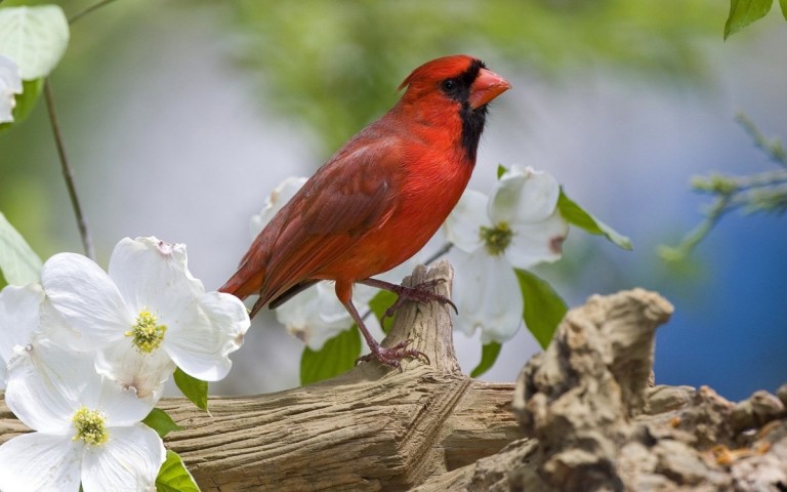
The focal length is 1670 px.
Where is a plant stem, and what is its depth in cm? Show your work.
Location: (67, 173)
Endpoints: (44, 81), (93, 259)
Size in the image = sqrt((93 - 44)^2 + (259 - 81)^2) = 185 px
True size: about 10.4 cm
Depth = focal length * true size / size in the image = 1670 * 10.4 / 185 = 93.9 cm
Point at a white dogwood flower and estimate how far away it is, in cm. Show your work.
Location: (146, 314)
Endpoints: (41, 273), (236, 349)
Size in the image = sqrt((236 - 41)^2 + (349 - 273)^2) = 209 px
True size: about 9.6 cm
Depth = focal length * true size / size in the image = 1670 * 9.6 / 209 = 76.7 cm
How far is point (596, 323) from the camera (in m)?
0.666
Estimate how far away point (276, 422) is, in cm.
83.1
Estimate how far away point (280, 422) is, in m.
0.829
